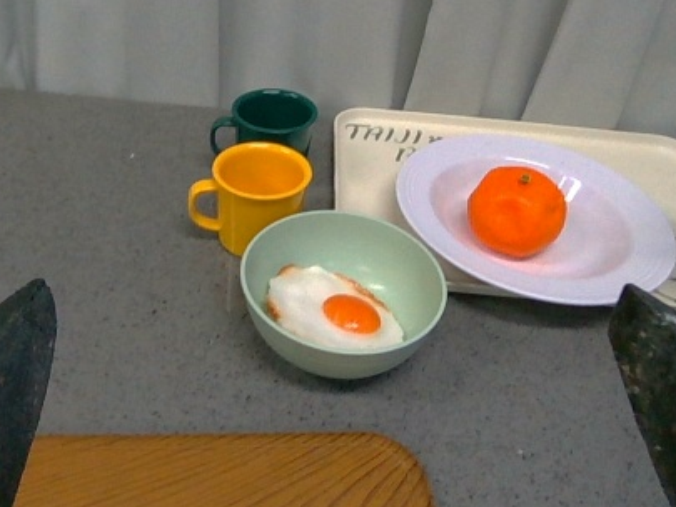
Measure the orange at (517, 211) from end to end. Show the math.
Physical size ≈ 7.2 cm
Edge pixels: (479, 182), (553, 239)
Size in the image = √((553 - 479)² + (239 - 182)²) = 93 px
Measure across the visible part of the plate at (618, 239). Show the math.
Physical size ≈ 22.7 cm
Edge pixels: (400, 168), (671, 270)
Size in the image = √((671 - 400)² + (270 - 168)²) = 290 px
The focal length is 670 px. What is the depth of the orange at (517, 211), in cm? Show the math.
Distance = focal length × physical size / size in the image = 670 × 7.2 / 93 = 51.9 cm
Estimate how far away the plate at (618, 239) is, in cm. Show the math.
Distance = focal length × physical size / size in the image = 670 × 22.7 / 290 = 52.4 cm
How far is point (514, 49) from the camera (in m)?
0.685
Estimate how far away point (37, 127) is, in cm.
70.3
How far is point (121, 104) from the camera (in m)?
0.755
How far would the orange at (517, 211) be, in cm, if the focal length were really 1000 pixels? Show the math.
Distance = focal length × physical size / size in the image = 1000 × 7.2 / 93 = 77.4 cm
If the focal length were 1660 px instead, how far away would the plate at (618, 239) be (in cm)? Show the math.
Distance = focal length × physical size / size in the image = 1660 × 22.7 / 290 = 129.9 cm
